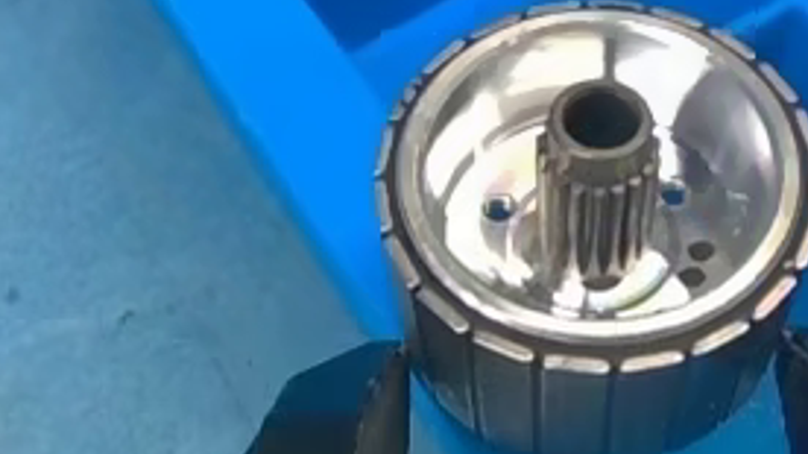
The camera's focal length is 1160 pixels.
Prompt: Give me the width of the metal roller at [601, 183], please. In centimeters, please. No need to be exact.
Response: 4 centimeters

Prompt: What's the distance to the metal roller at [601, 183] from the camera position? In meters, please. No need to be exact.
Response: 0.10 meters

